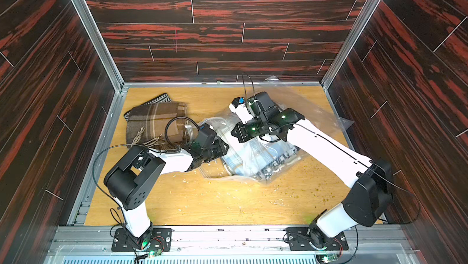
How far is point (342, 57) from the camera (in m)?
1.084
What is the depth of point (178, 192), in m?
0.863
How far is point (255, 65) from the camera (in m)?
1.147
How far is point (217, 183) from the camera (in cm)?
88.0
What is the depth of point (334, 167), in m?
0.486
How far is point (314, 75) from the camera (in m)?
1.219
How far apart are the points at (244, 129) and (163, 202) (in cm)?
44.0
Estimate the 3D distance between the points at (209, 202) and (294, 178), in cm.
36.6
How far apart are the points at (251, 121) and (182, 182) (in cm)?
39.9
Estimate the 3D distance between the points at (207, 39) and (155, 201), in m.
0.733
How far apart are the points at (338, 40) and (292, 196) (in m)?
0.760
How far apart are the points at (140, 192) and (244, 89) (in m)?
0.442
